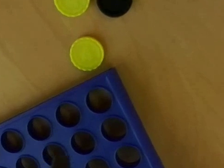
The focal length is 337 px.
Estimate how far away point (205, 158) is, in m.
0.349
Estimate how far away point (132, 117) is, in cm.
31.9
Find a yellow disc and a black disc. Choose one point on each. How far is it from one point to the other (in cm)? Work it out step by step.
Yellow disc: at (86, 53), depth ≈ 31.3 cm
Black disc: at (111, 4), depth ≈ 29.1 cm
Gap across the image ≈ 4.4 cm
Depth gap = 31.3 − 29.1 = 2.2 cm
Distance = √(gap across the image² + depth gap²) = √(4.4² + 2.2²) = 4.9 cm
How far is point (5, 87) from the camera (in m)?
0.344
